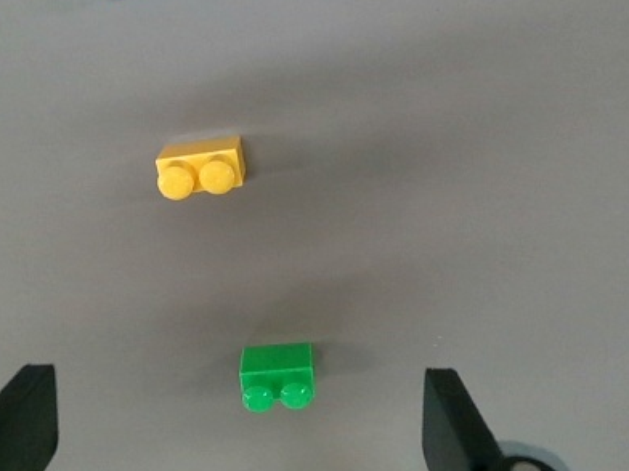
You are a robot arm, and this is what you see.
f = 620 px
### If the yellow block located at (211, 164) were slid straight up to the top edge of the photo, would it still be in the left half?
yes

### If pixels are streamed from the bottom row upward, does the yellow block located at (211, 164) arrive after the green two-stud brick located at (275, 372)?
yes

